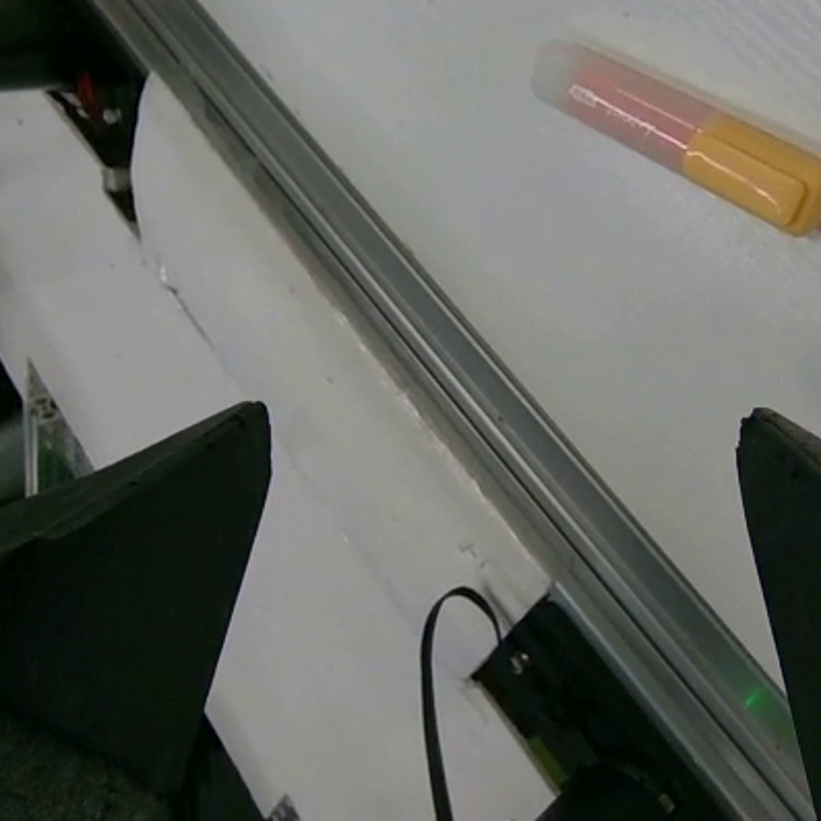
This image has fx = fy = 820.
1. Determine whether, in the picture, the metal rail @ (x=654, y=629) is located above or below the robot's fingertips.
below
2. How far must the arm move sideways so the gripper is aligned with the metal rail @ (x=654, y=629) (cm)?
right by 5.9 cm
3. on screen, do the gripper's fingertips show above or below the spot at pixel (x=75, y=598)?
above
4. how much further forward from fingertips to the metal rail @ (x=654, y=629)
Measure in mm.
43 mm
